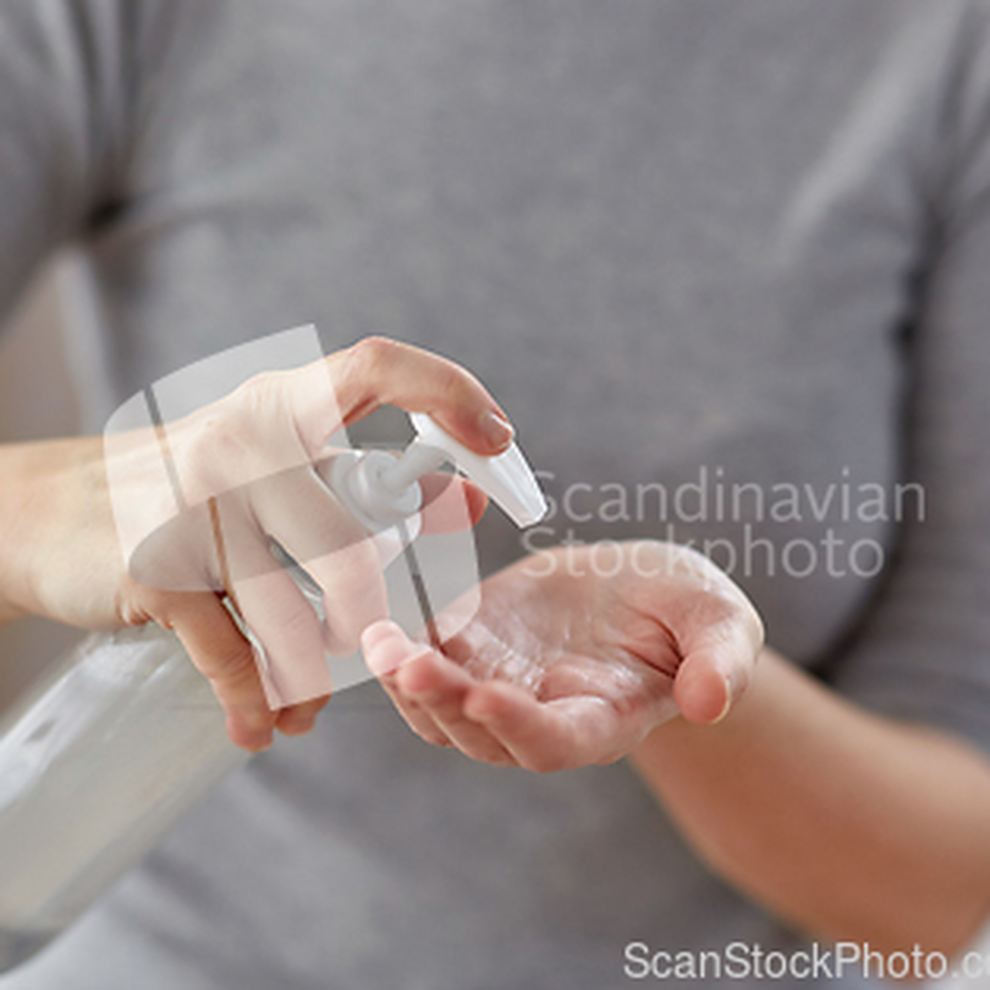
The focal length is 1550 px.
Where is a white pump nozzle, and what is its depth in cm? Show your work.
Pixel: (488, 473)
Edge pixels: (410, 416), (545, 510)
Size in pixels = √((545 - 410)² + (510 - 416)²) = 165 px
Actual size ≈ 3.7 cm
Distance from the camera = focal length · actual size / size in pixels = 1550 · 3.7 / 165 = 34.8 cm
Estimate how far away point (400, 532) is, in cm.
34.3
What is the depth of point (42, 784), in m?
0.427
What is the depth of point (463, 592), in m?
0.364
